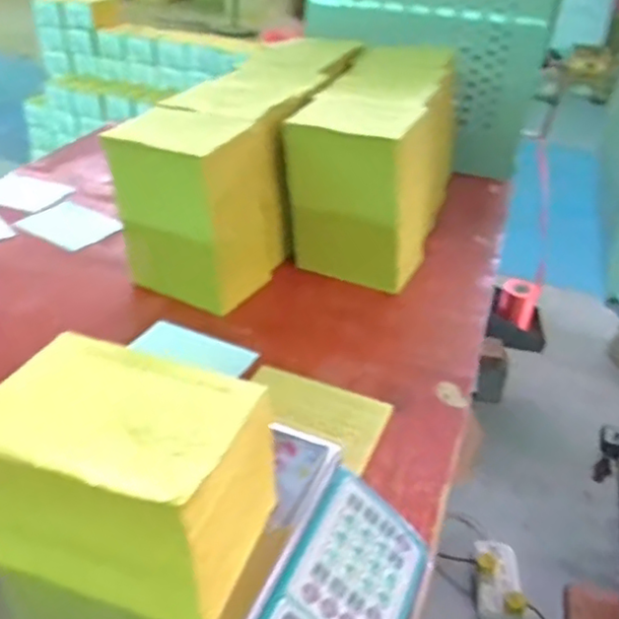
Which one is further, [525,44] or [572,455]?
[572,455]

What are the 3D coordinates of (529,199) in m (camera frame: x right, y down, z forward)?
(0.622, -0.310, 1.848)

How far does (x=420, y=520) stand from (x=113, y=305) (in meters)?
0.495

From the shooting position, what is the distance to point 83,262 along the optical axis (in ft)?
3.119

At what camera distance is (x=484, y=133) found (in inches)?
50.88

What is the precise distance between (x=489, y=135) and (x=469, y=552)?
0.993 m

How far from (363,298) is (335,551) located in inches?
18.76

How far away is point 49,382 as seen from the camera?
0.431m

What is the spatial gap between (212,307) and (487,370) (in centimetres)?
122.4

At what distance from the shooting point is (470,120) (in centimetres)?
129.0

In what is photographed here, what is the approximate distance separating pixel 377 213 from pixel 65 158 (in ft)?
2.213

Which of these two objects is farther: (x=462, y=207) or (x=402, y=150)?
(x=462, y=207)

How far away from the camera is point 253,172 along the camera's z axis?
0.839m

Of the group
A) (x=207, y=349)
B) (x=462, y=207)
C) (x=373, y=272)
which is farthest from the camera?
(x=462, y=207)

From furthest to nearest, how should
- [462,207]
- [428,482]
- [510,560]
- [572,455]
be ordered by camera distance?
1. [572,455]
2. [510,560]
3. [462,207]
4. [428,482]

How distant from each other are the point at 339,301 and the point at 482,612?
0.931 metres

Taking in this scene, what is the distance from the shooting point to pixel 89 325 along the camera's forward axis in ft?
2.785

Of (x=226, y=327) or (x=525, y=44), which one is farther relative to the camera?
(x=525, y=44)

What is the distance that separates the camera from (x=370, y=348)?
0.839 metres

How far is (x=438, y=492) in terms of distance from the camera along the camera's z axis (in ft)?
2.080

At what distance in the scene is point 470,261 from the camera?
1037mm

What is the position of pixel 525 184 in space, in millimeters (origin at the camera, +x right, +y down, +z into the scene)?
(604, -348, 1828)

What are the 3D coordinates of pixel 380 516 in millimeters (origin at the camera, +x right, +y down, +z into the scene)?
(59, 172, 542)
